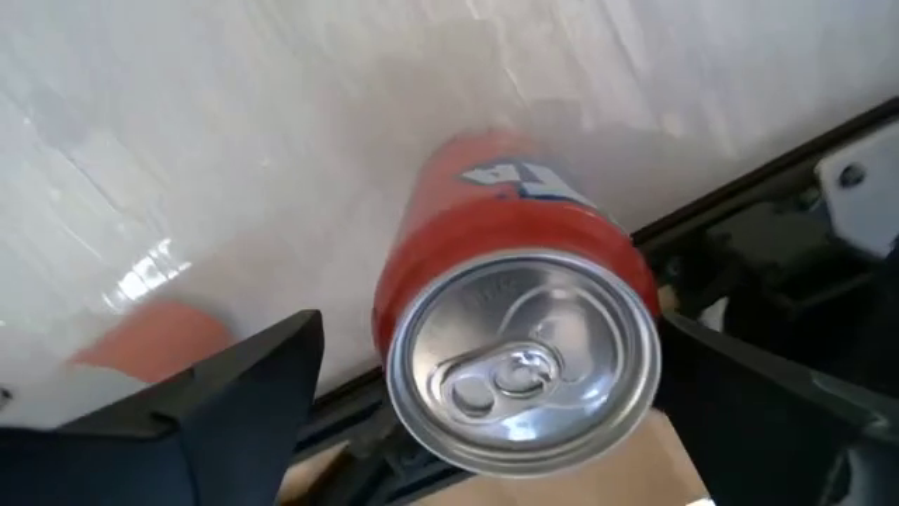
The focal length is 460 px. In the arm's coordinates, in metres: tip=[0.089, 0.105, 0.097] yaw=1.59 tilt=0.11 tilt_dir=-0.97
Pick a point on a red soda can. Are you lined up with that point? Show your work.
Red soda can: pixel (519, 338)
Where the gripper would land: (491, 327)
Gap right in the image ≈ 0.005 m
Gap up in the image ≈ 0.009 m (measured parallel to the ground, though from here the point appears below the landing spot)
Image right, in the arm's axes = (cos(yaw), sin(yaw)) = (cos(1.59), sin(1.59)) = (-0.019, 1.000)
Image up, in the arm's axes = (-sin(yaw), cos(yaw)) = (-1.000, -0.019)
Move = gap right × image right + gap up × image up = 0.005 × (-0.019, 1.000) + 0.009 × (-1.000, -0.019) = (-0.009, 0.005) m
Goal = tip + move = (0.089, 0.105) + (-0.009, 0.005) = (0.080, 0.110) m
Distance to move = √((-0.009)² + 0.005²) = 0.010 m
Lined up (within 0.02 m)? 0.010 < 0.02, so yes
